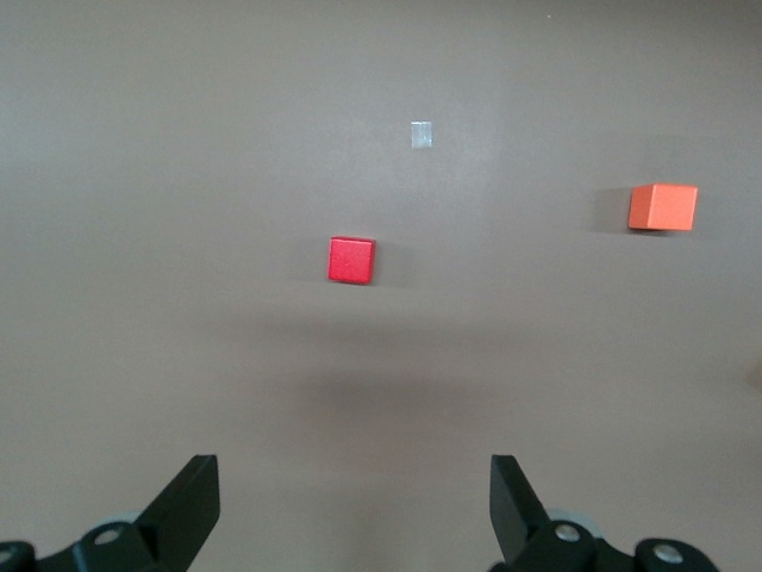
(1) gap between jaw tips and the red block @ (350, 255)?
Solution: About 0.380 m.
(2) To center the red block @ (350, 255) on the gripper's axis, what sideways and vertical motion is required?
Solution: 0.029 m left / 0.071 m up.
